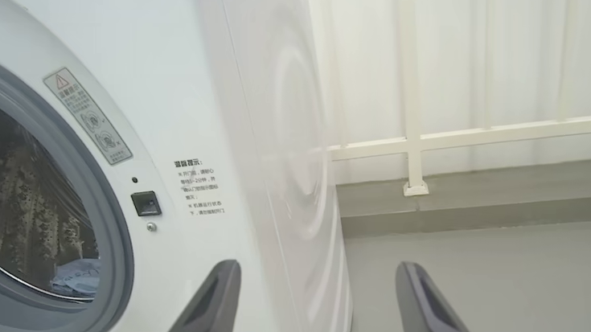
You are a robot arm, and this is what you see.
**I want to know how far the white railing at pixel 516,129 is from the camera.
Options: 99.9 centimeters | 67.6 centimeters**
99.9 centimeters

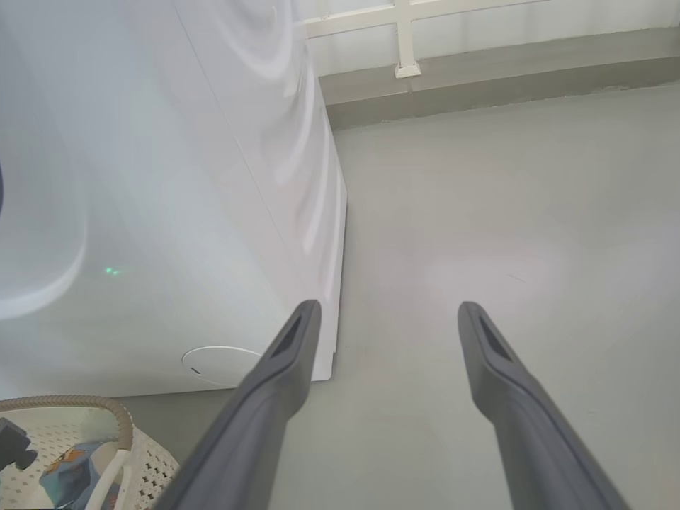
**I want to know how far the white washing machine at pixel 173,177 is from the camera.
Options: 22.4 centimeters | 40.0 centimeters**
22.4 centimeters

